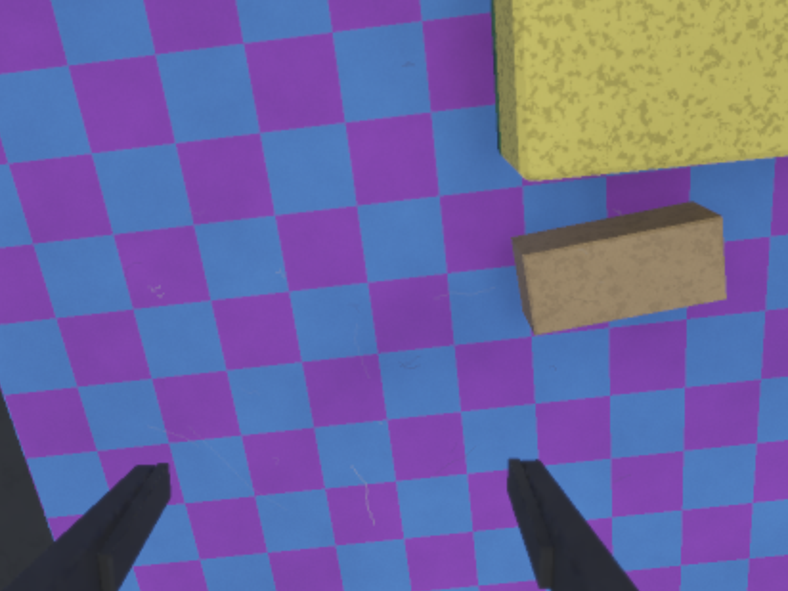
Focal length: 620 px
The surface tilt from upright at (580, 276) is 90 deg.
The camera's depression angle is 67 deg.
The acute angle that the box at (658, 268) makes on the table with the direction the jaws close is 11 deg.
